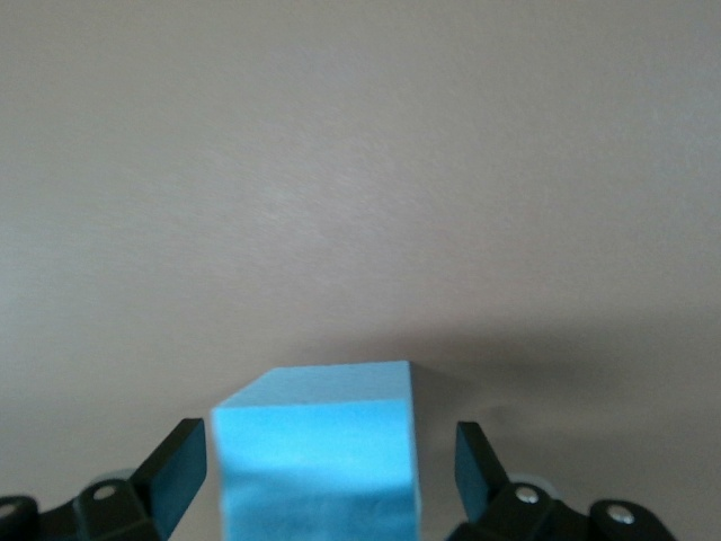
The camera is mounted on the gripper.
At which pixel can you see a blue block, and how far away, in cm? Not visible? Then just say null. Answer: (316,451), 12.4cm
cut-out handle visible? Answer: No.
